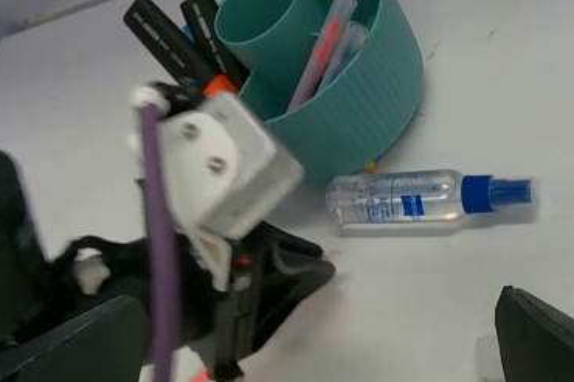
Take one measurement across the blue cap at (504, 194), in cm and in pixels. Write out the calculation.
True size ≈ 4.0 cm
Edges: (461, 194), (532, 194)
Apparent size = 532 - 461 = 71 px
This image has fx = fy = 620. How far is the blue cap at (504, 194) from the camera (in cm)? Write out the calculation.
Distance = focal length · true size / apparent size = 620 · 4.0 / 71 = 34.9 cm
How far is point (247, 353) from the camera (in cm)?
33.5
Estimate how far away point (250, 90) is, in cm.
38.4
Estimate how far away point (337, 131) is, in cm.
37.3
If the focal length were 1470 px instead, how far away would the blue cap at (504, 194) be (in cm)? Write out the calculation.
Distance = focal length · true size / apparent size = 1470 · 4.0 / 71 = 82.8 cm
